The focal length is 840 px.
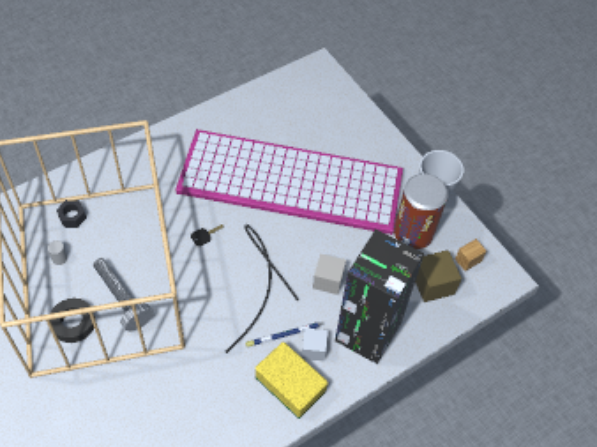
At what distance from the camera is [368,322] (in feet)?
3.759

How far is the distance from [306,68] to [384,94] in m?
1.132

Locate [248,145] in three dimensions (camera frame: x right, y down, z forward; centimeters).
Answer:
(-8.5, -13.1, 141.6)

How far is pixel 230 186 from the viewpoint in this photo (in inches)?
53.91

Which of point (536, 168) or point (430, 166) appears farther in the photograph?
point (536, 168)

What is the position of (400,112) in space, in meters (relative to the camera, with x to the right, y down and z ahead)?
(0.315, -0.345, 2.601)

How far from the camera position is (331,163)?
1.404 metres

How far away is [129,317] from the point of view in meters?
1.206

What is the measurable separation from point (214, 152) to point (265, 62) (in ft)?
4.397

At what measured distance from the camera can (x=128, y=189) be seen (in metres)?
1.368

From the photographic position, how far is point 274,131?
57.34 inches

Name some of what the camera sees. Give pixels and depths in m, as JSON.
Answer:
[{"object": "sponge", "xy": [290, 378], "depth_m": 1.173}, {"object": "keyboard", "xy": [292, 181], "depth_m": 1.381}, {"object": "block", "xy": [437, 276], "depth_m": 1.254}, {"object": "bolt", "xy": [122, 294], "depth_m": 1.238}]

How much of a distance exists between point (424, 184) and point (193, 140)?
408 mm

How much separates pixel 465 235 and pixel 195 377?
0.486 m

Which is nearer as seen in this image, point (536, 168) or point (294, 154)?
point (294, 154)

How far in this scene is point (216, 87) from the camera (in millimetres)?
2621

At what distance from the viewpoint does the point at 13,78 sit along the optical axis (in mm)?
2602
